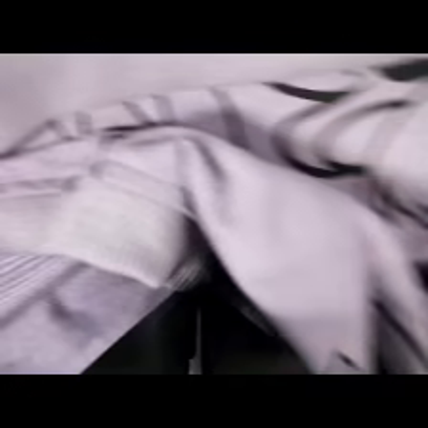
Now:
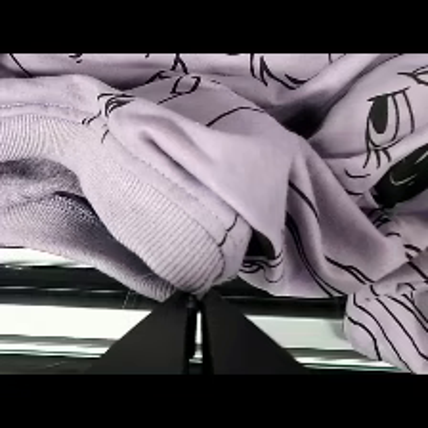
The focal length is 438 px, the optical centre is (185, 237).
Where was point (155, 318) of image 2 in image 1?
on the gripper
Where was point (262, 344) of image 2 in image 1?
on the gripper
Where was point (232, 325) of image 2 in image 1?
on the gripper
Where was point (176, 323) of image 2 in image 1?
on the gripper
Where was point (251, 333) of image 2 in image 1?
on the gripper
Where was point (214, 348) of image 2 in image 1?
on the gripper
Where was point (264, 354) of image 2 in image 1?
on the gripper
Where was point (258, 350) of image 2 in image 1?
on the gripper
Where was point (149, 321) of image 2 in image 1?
on the gripper
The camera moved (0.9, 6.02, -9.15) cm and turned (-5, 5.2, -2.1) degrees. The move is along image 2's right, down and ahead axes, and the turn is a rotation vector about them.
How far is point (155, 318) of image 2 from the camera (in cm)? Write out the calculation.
Match in image 1: it moves with the camera, so can't triangulate
Depth by eye: about 15.5 cm
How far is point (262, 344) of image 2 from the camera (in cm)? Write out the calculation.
Match in image 1: it moves with the camera, so can't triangulate
Depth by eye: about 13.6 cm
